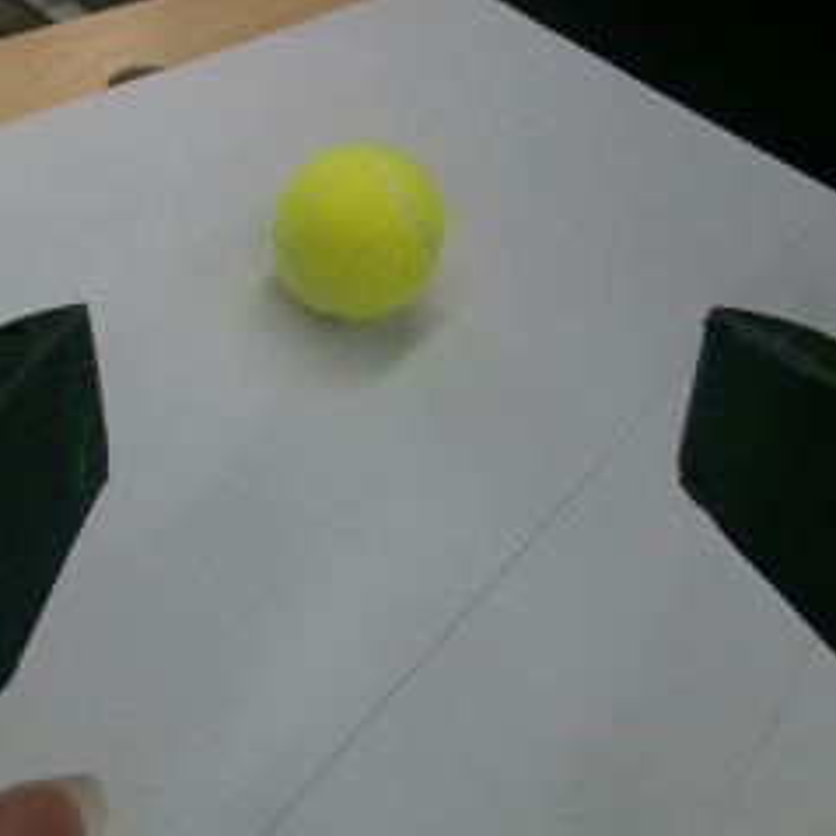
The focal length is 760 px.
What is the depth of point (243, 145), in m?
0.374
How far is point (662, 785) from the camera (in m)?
0.220
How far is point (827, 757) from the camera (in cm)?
23.4
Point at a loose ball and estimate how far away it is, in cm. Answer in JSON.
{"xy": [358, 229], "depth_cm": 26.8}
